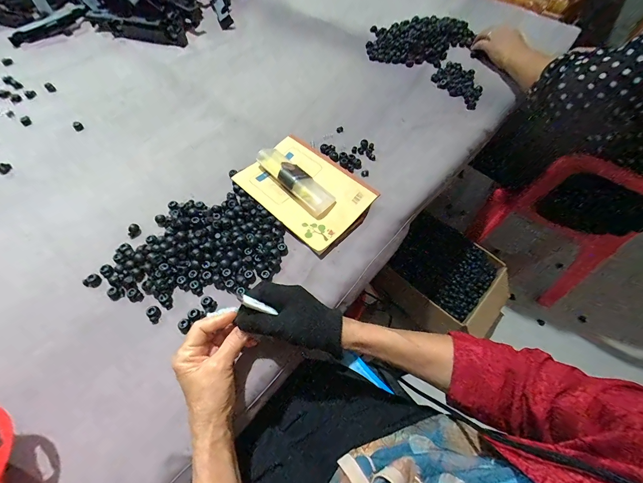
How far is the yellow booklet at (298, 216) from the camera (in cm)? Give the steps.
Opposite edges: (253, 162), (344, 238)
True size ~ 19.5 cm
Apparent size = sqrt((344 - 253)**2 + (238 - 162)**2) = 119 px
Focal length ~ 290 px
Distance from the camera = focal length * true size / apparent size = 290 * 19.5 / 119 = 47.5 cm
